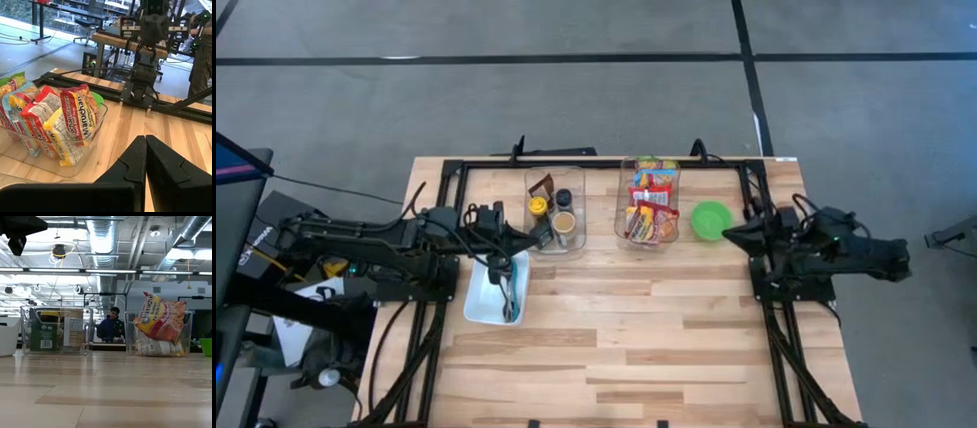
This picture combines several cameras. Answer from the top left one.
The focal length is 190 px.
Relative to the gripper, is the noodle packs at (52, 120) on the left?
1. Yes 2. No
1
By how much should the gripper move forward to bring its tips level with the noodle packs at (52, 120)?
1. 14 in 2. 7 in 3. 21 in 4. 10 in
4
